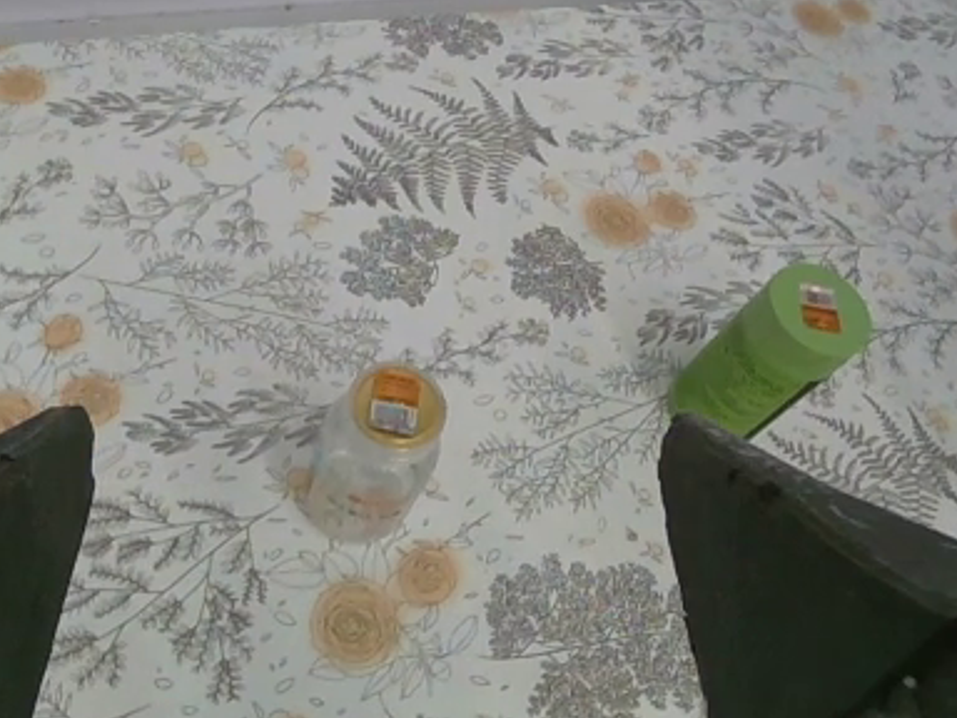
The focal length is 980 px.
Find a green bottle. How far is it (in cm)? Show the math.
Position in the image: (803, 325)
Edges: (732, 319), (804, 392)
Apparent span = sqrt((804 - 732)**2 + (392 - 319)**2) = 103 px
True span ~ 4.6 cm
Depth = focal length * true span / apparent span = 980 * 4.6 / 103 = 43.8 cm
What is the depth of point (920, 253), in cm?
62.0
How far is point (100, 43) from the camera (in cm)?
57.7
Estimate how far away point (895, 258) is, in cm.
61.3
